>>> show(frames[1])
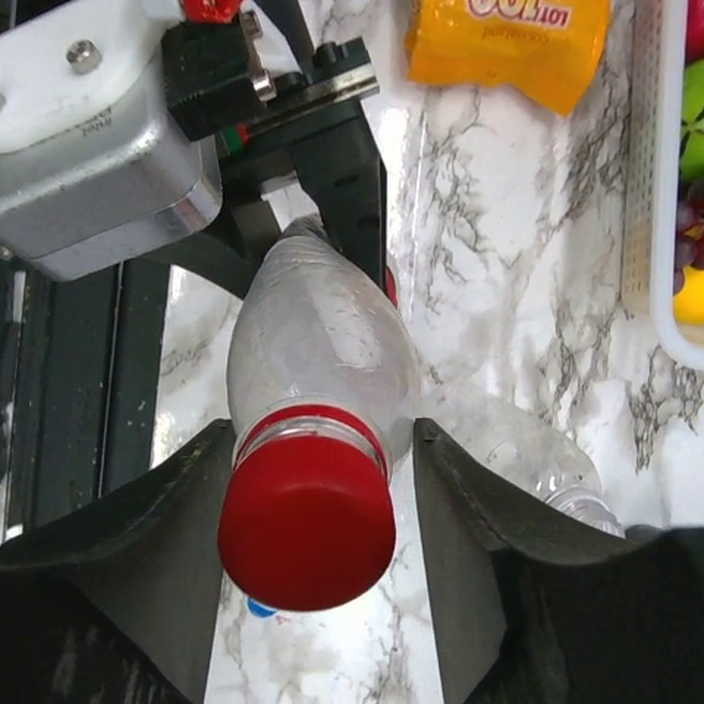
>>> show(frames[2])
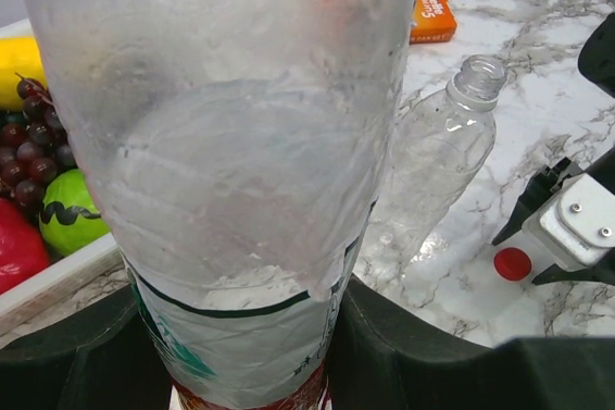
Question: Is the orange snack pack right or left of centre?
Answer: right

